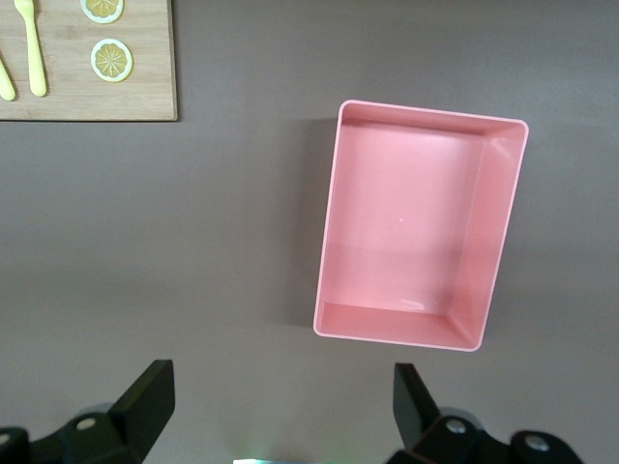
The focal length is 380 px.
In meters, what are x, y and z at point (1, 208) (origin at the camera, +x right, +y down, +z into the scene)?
(-0.506, -0.041, 0.604)

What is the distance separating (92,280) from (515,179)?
26.35 inches

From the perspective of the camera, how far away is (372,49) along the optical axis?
54.9 cm

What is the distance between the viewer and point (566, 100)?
1.826ft

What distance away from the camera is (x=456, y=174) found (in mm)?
582

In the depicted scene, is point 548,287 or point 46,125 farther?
point 548,287

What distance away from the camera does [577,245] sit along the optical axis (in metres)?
0.60

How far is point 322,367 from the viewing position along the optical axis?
65.2 cm

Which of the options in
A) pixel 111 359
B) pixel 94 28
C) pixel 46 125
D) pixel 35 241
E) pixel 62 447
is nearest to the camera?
pixel 62 447

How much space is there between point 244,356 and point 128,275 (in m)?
0.24

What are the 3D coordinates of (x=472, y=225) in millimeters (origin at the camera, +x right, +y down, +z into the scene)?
(251, -12, 584)

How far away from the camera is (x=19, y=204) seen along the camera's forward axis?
602 millimetres

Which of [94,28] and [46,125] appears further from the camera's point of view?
[46,125]

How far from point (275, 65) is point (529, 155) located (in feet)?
1.35

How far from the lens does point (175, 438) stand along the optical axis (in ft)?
2.25

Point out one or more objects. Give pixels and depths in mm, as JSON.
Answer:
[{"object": "bin", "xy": [411, 227], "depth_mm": 600}]

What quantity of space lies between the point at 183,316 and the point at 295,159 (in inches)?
12.89

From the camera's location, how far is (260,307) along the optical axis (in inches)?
24.90
